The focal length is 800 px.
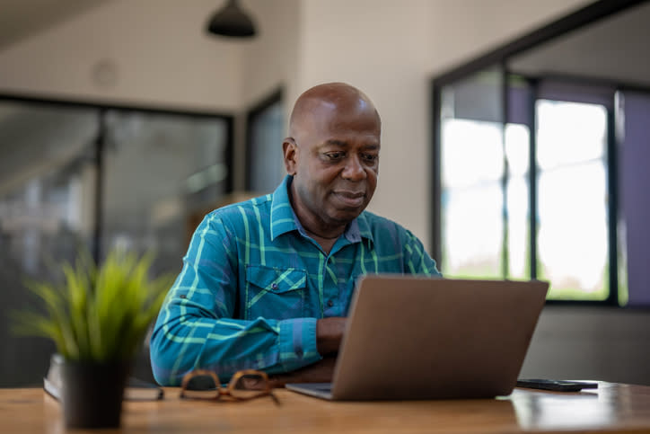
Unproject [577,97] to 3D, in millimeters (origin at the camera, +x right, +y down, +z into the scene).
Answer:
(1535, -725, 4836)

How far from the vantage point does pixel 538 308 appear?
1343mm

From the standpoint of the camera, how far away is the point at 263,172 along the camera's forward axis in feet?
21.3

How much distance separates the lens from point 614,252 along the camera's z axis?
4734 millimetres

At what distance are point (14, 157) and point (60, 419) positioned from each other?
5653mm

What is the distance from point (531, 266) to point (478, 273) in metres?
0.55

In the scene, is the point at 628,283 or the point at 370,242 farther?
the point at 628,283

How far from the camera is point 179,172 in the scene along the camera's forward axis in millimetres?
6715

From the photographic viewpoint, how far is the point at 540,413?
3.84ft

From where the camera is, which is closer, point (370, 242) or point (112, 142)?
point (370, 242)

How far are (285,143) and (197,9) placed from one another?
197 inches

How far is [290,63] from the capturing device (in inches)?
227

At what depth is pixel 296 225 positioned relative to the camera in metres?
1.93

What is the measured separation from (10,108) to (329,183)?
16.5 ft

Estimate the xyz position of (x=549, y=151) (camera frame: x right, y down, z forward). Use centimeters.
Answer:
(136, -40, 480)

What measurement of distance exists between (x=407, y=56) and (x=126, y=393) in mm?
4971

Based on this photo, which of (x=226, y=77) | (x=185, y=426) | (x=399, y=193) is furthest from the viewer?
(x=226, y=77)

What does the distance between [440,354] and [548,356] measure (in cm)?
384

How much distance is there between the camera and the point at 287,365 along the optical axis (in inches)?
61.0

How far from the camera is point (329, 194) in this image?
1.91m

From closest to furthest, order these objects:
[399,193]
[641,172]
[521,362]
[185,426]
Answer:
[185,426] → [521,362] → [641,172] → [399,193]

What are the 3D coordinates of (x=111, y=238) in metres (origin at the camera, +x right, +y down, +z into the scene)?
(-1.73, 0.17, 6.46)

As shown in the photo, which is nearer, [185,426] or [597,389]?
[185,426]
